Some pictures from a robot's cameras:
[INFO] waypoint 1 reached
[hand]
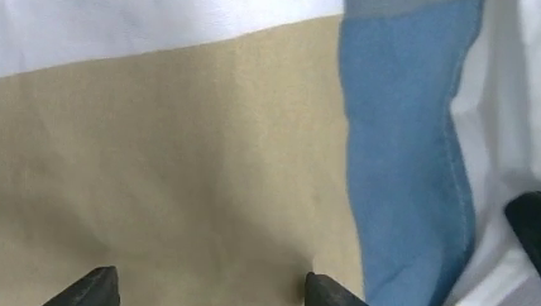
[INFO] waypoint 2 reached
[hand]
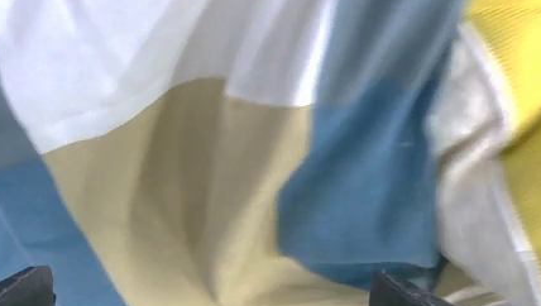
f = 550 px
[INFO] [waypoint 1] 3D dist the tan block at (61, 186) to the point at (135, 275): 32 millimetres
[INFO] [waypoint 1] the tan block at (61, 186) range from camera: 125 millimetres
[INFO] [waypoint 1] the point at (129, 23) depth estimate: 110 millimetres
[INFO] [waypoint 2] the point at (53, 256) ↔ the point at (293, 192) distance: 154 millimetres
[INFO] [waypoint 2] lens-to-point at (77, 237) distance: 309 millimetres
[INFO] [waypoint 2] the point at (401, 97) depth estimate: 212 millimetres
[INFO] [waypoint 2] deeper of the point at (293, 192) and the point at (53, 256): the point at (53, 256)
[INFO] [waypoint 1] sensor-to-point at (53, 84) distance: 114 millimetres
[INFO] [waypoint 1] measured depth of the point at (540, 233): 196 millimetres
